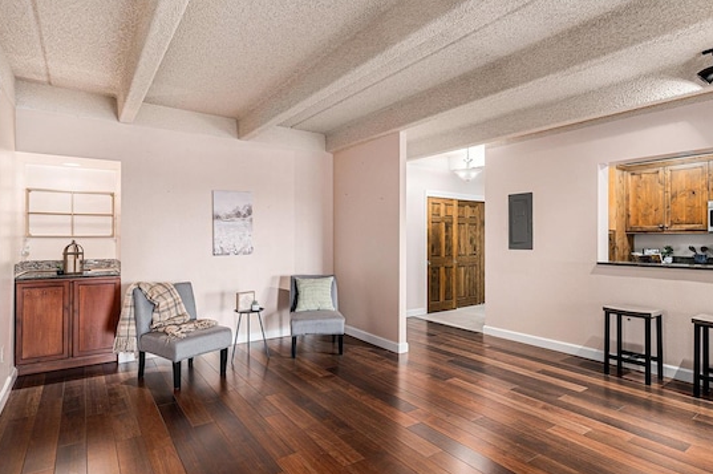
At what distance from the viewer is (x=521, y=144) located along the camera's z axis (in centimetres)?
520

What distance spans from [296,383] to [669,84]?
4.19m

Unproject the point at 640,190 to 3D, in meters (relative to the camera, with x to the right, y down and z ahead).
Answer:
(3.85, -0.63, 5.38)

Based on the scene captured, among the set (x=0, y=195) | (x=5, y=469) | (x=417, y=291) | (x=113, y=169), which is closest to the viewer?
(x=5, y=469)

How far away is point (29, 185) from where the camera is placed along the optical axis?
493 centimetres

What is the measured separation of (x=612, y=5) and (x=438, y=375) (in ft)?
11.0

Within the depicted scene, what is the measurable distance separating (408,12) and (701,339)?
12.7 feet

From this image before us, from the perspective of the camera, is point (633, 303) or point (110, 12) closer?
point (110, 12)

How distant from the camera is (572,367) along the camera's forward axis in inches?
167

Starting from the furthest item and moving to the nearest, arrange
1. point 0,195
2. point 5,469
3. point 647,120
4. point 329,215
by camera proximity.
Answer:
point 329,215
point 647,120
point 0,195
point 5,469

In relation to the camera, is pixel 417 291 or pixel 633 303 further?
pixel 417 291

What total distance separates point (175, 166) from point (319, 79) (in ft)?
7.72

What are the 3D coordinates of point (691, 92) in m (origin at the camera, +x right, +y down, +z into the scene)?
(2.77, -1.20, 3.24)

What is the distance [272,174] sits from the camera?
5.60 m

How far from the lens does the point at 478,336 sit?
5.60 m

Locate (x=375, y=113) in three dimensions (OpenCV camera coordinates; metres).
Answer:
(0.23, -1.50, 4.94)

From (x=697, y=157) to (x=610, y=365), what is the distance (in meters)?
2.95

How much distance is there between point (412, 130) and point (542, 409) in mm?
3446

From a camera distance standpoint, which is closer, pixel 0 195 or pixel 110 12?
pixel 110 12

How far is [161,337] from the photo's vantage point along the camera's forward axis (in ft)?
13.0

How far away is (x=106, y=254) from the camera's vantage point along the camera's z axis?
5329mm

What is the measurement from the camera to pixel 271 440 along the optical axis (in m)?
2.86

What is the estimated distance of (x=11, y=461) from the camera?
2.67 metres
